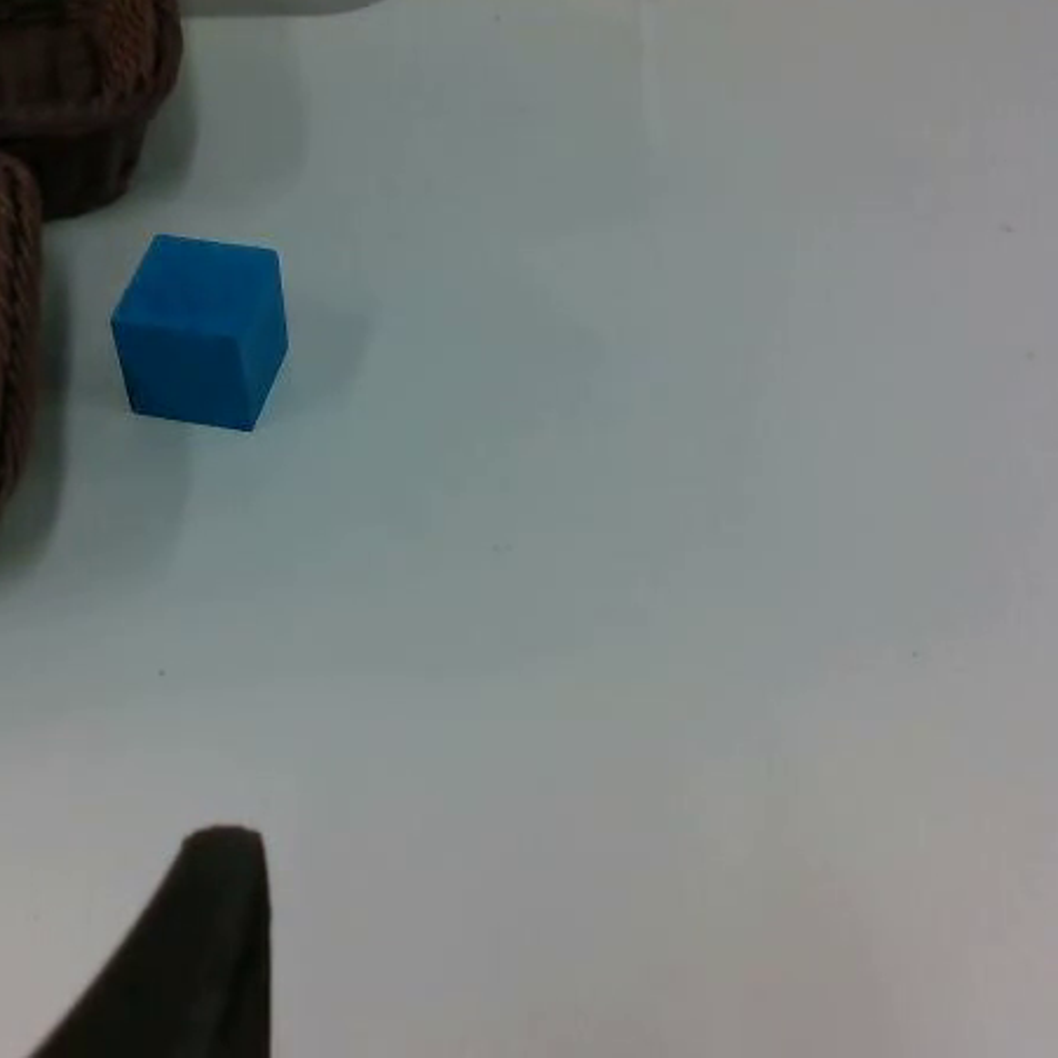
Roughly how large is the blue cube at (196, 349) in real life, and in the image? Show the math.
Actual span ≈ 6.7 cm
Endpoints: (187, 420), (212, 242)
Span in pixels = √((212 − 187)² + (420 − 242)²) = 180 px
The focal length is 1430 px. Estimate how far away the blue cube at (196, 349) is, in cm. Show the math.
Depth = focal length × actual span / span in pixels = 1430 × 6.7 / 180 = 53.2 cm
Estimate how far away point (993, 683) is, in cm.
44.6
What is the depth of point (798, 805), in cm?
42.3
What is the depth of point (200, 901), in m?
0.100
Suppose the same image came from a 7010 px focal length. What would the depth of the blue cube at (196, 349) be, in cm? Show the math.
Depth = focal length × actual span / span in pixels = 7010 × 6.7 / 180 = 260.9 cm
